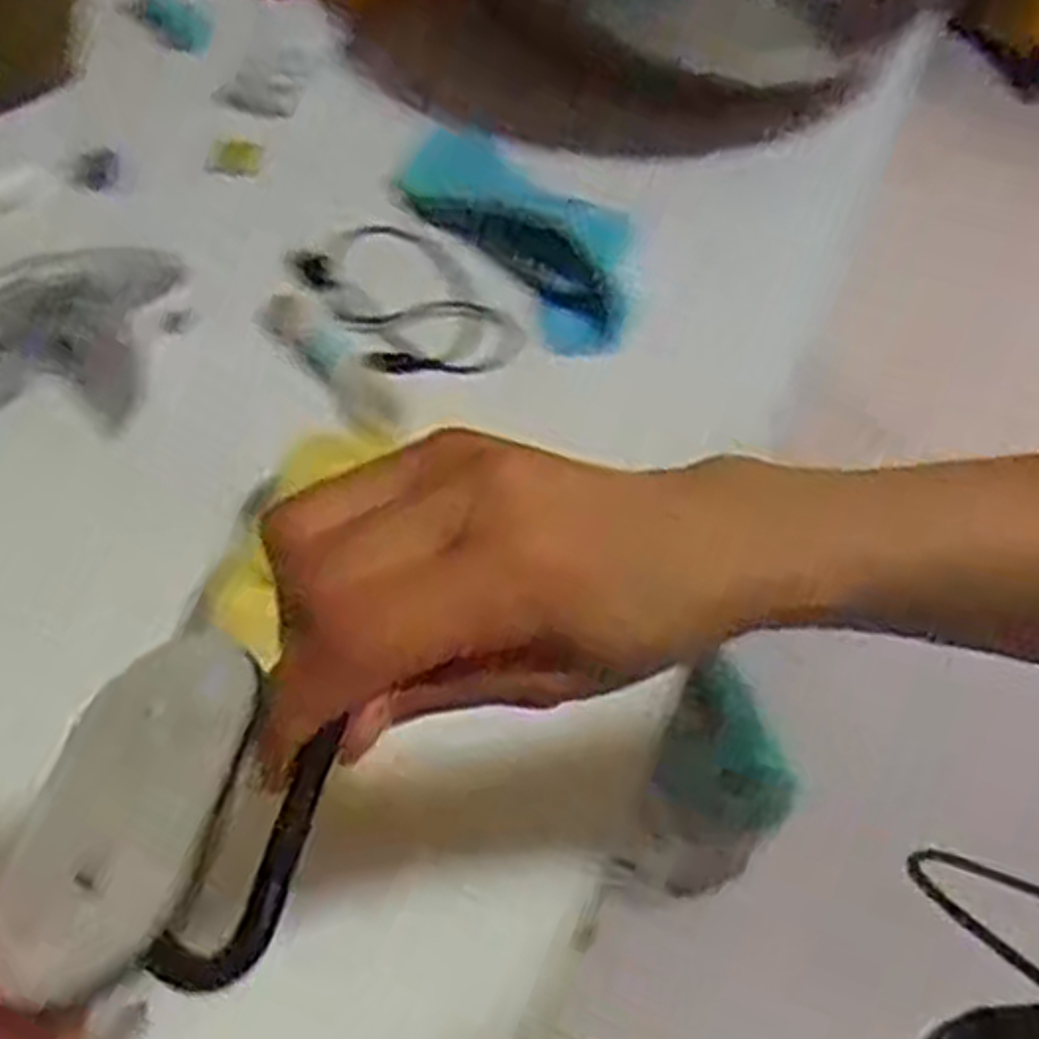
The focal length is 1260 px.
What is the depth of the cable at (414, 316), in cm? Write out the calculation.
Edge pixels: (339, 232), (471, 376)
Physical size ~ 9.8 cm
Size in pixels = sqrt((471 - 339)**2 + (376 - 232)**2) = 195 px
Depth = focal length * physical size / size in pixels = 1260 * 9.8 / 195 = 63.3 cm
